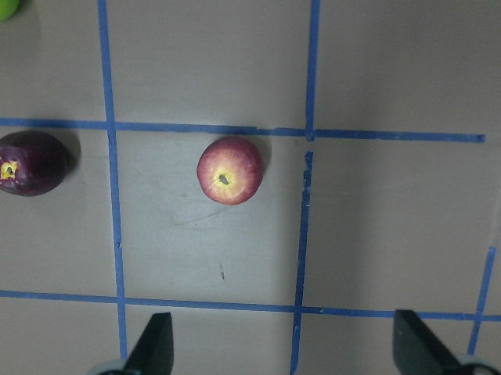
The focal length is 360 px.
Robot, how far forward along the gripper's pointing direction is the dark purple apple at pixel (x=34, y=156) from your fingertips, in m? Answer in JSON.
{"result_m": 0.236}
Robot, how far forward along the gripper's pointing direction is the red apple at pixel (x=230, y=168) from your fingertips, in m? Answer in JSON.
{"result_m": 0.234}
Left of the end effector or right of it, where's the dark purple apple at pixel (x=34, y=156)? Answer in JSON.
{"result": "left"}
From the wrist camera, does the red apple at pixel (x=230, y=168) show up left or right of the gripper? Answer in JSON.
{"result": "left"}
